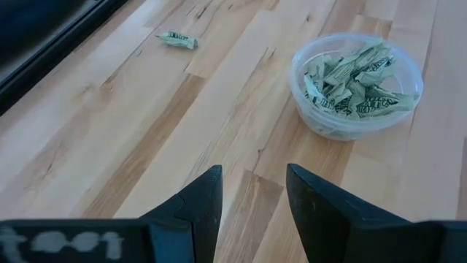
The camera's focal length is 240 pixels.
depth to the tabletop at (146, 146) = 0.253 meters
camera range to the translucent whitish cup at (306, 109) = 0.195 meters
